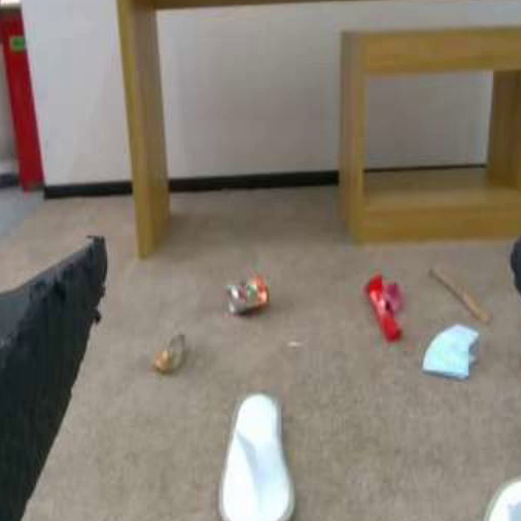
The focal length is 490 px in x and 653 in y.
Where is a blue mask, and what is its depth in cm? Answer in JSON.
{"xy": [452, 349], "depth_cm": 99.4}
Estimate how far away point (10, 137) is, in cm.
225.6
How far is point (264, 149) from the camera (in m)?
2.087
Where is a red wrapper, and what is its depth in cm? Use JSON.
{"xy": [384, 306], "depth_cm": 115.7}
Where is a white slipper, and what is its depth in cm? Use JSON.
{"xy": [256, 466], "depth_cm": 73.6}
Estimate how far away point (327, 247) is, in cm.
155.0
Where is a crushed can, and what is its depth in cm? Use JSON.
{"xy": [248, 294], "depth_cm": 120.1}
